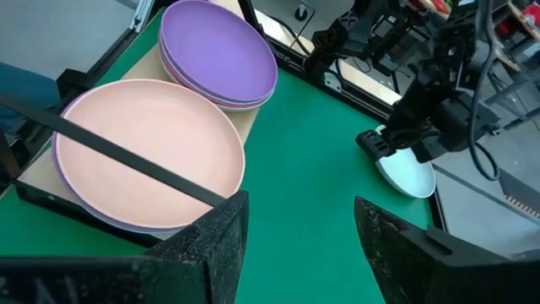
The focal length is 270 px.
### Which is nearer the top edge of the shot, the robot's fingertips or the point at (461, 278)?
The robot's fingertips are nearer the top of the shot than the point at (461, 278).

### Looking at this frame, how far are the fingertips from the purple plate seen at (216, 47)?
It's 0.391 metres.

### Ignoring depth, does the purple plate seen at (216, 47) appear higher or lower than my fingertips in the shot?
The purple plate seen at (216, 47) is higher in the shot.

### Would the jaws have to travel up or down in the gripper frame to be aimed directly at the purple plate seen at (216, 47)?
The gripper should go up.

